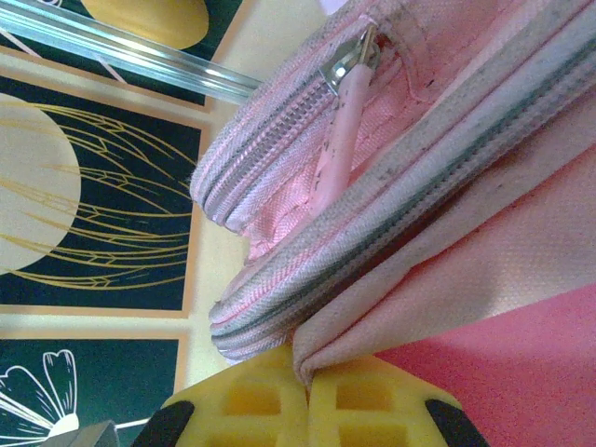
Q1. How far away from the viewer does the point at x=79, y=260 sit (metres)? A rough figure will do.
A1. approximately 0.51 m

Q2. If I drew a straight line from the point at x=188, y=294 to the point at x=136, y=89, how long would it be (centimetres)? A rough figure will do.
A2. approximately 34 cm

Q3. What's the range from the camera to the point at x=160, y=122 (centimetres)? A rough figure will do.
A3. approximately 60 cm

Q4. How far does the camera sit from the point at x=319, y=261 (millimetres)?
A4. approximately 75 mm

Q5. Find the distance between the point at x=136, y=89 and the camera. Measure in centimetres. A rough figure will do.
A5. approximately 59 cm

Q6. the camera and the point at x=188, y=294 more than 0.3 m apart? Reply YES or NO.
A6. YES

